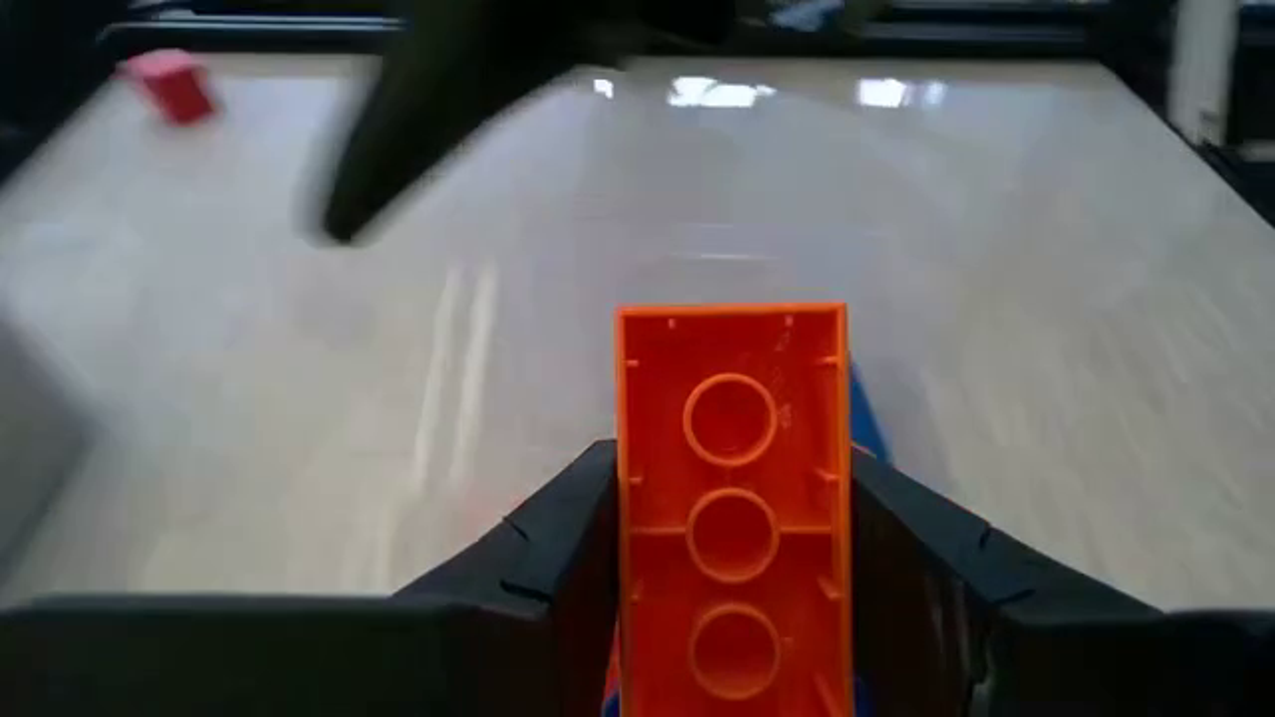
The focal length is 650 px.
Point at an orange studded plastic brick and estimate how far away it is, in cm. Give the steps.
Location: (732, 371)
Edge pixels: (623, 513), (848, 509)
Size in the image = √((848 - 623)² + (513 - 509)²) = 225 px
Physical size ≈ 3.0 cm
Distance = focal length · physical size / size in the image = 650 · 3.0 / 225 = 8.7 cm
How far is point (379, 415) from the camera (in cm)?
27.0
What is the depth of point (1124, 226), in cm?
36.5
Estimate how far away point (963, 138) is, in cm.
41.8
